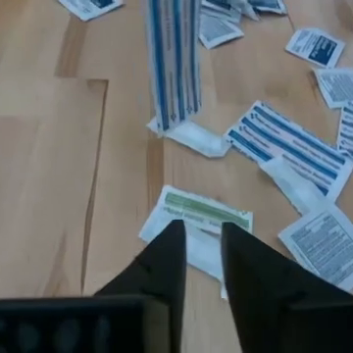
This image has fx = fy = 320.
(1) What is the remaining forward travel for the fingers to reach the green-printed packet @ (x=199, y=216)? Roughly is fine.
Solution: 0.08 metres
